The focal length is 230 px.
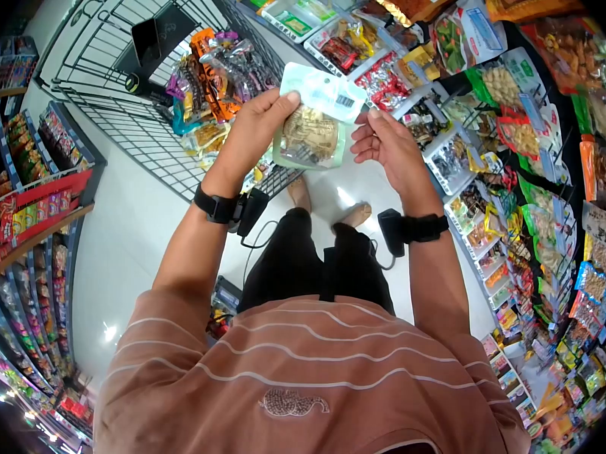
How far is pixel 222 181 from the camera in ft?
0.895

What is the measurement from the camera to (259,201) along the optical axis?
1.060 ft

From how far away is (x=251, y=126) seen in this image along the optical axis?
0.852 feet

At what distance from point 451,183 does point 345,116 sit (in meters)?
1.001

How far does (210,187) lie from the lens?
0.901ft

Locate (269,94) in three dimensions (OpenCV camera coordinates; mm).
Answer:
(-43, -171, 265)

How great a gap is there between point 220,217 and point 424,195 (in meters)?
0.277

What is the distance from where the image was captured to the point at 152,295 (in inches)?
8.54

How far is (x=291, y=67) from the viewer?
0.803 feet

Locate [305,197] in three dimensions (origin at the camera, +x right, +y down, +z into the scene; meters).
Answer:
(0.012, -0.148, 1.155)

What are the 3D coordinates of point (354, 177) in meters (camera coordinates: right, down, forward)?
(0.276, -0.266, 1.207)

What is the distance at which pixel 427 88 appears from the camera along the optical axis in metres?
0.782

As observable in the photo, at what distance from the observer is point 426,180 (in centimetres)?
28.4

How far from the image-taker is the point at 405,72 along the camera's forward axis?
59.7 cm
